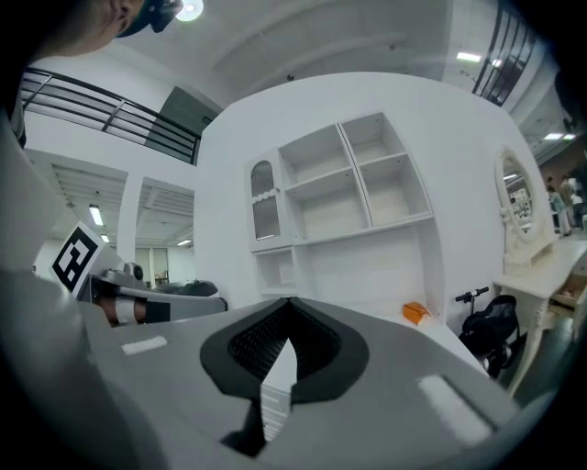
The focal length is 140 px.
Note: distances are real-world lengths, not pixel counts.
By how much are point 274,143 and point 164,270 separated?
835.1cm

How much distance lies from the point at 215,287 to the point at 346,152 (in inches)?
57.18

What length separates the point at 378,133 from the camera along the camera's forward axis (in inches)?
27.08

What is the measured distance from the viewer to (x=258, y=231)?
82.3 centimetres

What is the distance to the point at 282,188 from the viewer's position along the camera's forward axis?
0.762 m

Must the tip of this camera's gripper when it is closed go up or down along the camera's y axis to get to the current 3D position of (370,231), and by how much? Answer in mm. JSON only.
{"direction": "up", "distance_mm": 60}

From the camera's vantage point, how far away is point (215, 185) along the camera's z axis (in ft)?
4.899

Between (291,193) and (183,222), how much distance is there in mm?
3940

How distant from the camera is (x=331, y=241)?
2.842 ft

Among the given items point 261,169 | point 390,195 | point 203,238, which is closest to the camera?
point 390,195

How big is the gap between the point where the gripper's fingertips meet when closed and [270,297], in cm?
82.8

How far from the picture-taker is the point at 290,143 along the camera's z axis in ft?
2.564

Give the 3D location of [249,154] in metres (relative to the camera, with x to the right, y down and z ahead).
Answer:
(-0.429, -0.792, 1.257)

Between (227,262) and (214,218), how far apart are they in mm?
549

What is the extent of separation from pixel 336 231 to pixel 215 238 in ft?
4.073

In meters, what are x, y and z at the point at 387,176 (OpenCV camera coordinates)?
(0.576, -0.341, 0.705)

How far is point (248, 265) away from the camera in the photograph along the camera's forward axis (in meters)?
1.157

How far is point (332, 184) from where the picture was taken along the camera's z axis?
76.9 centimetres

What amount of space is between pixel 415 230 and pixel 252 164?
1.105 meters

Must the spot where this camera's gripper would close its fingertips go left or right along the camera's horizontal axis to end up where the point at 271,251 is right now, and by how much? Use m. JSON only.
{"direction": "left", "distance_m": 0.105}

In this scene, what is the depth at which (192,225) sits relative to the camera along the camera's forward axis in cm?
385.9

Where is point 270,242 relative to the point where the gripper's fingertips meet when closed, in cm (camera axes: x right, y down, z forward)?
(-11.4, 0.0, 66.1)

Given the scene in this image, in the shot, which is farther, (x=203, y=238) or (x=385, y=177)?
(x=203, y=238)

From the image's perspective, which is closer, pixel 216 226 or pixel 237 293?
pixel 237 293

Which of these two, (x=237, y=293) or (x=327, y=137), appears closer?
(x=327, y=137)

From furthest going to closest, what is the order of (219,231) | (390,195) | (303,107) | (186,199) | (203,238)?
(186,199) > (203,238) > (219,231) > (303,107) > (390,195)

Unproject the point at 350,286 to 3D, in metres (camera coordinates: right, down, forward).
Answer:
(0.363, 0.329, 0.785)
